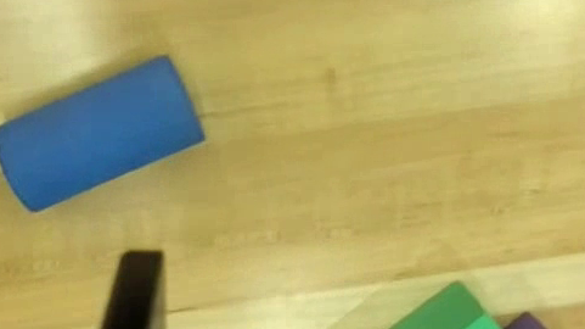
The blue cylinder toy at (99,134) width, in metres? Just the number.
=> 0.037
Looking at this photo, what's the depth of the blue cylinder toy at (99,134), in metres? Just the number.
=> 0.339
